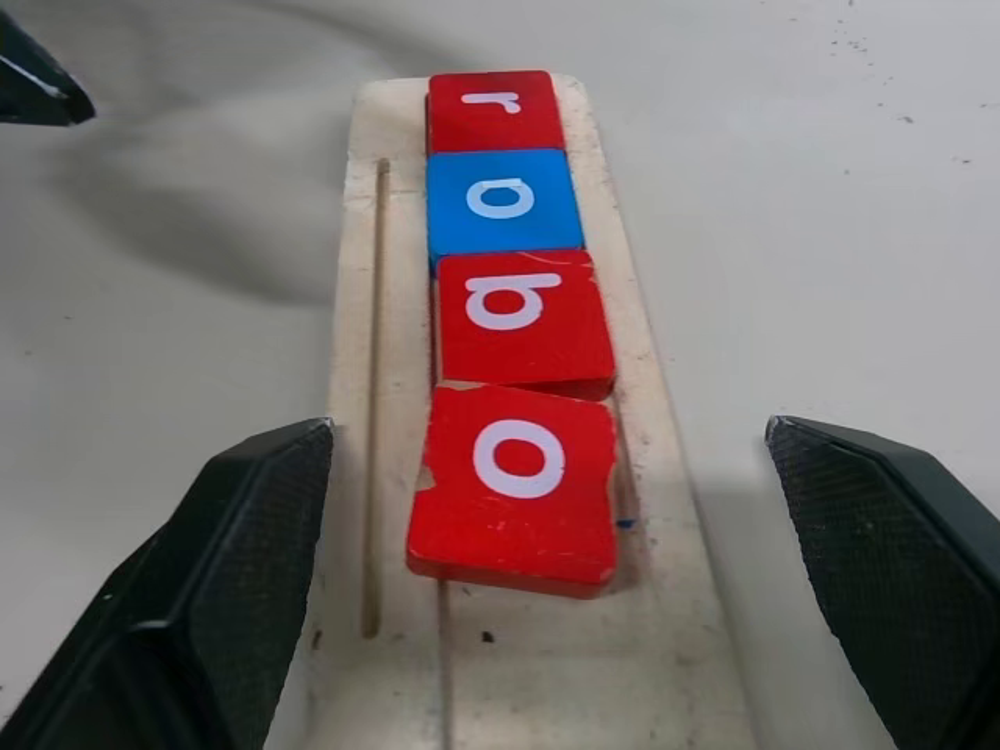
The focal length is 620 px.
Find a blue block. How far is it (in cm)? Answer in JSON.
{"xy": [494, 202], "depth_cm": 13.1}
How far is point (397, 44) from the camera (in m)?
0.188
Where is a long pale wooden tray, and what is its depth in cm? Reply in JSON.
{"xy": [630, 667], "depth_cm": 8.8}
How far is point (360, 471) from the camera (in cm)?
10.3
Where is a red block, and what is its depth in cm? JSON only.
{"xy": [511, 507], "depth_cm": 9.1}
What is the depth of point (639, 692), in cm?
8.6
